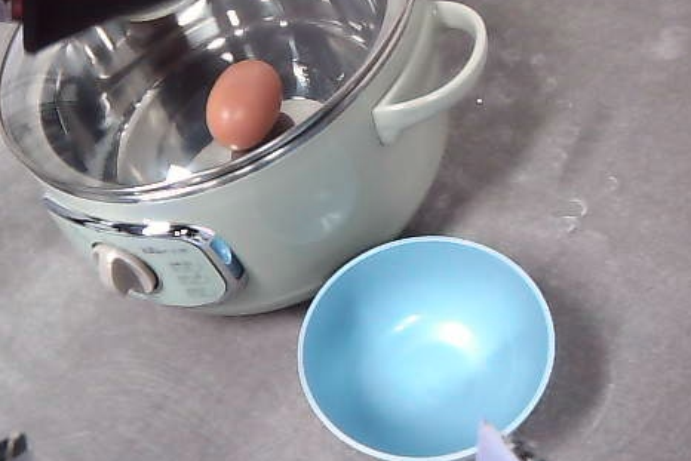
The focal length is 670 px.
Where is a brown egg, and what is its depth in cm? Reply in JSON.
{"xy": [245, 103], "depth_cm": 39.3}
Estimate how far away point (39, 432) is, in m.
0.437
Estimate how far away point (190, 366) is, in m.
0.425
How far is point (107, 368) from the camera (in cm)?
44.5
